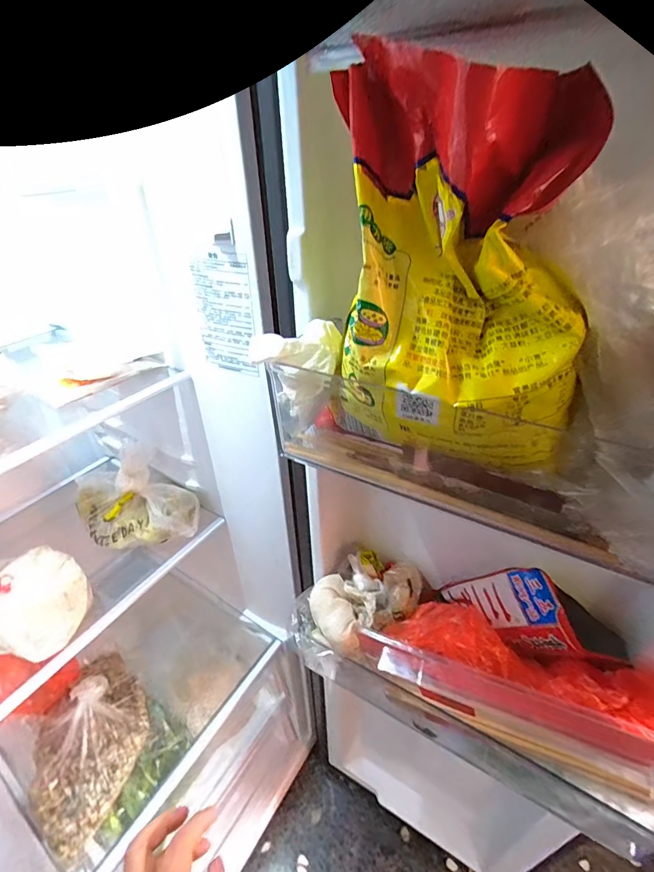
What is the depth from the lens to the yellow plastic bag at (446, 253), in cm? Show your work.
Edge pixels: (475, 62), (475, 463)
Real size across the line of sight ≈ 22.3 cm
Apparent size = 463 - 62 = 401 px
Focal length ≈ 410 px
Distance = focal length * real size / apparent size = 410 * 22.3 / 401 = 22.8 cm
